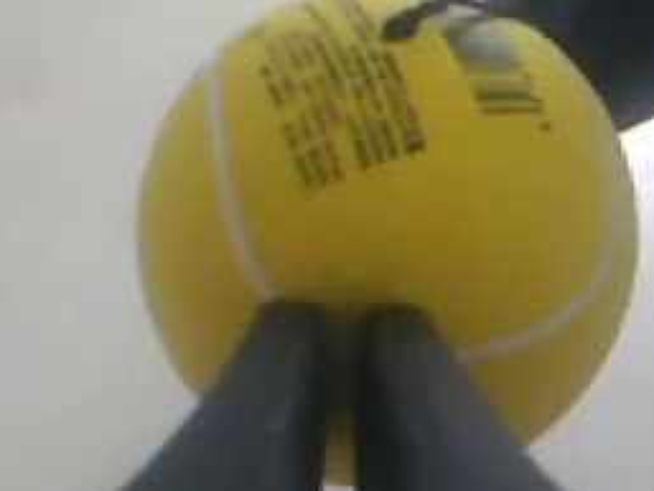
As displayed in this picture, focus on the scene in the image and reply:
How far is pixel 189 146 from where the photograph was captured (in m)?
0.133

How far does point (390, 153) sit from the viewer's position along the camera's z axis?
0.125 m

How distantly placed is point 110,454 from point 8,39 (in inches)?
8.45

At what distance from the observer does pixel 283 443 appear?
3.59 inches

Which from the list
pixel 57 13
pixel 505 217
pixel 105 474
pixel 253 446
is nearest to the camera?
pixel 253 446

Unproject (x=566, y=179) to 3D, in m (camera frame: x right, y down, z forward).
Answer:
(0.025, -0.007, 0.130)

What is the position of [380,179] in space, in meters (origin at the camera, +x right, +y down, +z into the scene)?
(0.005, -0.007, 0.124)

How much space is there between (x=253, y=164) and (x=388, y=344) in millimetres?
29

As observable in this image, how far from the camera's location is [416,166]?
12.5 centimetres

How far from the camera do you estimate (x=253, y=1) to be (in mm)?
547

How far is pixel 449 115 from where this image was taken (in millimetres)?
127

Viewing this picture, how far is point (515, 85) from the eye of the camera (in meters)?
0.131

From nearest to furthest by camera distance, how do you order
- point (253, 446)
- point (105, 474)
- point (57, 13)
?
point (253, 446) → point (105, 474) → point (57, 13)

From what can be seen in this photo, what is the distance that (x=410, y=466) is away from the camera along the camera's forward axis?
0.087 meters

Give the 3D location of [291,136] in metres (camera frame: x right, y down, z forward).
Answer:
(-0.004, -0.011, 0.127)

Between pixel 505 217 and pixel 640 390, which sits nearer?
pixel 505 217

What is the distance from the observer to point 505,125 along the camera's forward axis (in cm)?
12.8

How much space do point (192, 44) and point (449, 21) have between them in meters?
0.389

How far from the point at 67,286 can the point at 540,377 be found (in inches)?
11.14

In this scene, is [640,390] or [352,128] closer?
[352,128]

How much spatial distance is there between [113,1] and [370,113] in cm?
42.6

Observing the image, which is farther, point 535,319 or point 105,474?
point 105,474

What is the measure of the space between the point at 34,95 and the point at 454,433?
40.4cm
